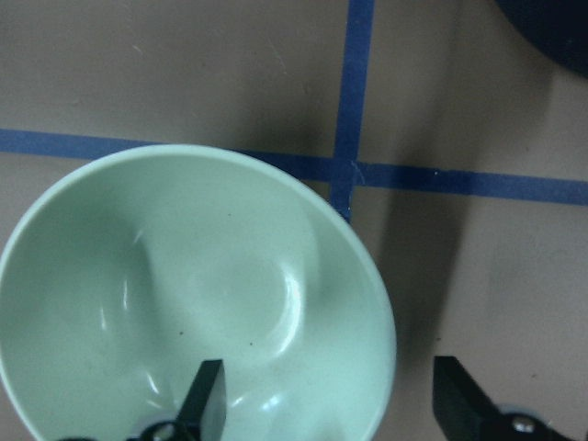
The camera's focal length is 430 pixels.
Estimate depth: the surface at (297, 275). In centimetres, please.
18.1 centimetres.
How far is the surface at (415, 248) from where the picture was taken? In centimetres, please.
18.3 centimetres.
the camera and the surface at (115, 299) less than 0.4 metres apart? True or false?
True.
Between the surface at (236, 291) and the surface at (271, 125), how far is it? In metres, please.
0.073 metres.
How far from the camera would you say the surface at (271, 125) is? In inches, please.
6.9 inches.
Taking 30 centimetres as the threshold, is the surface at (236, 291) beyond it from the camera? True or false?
False.
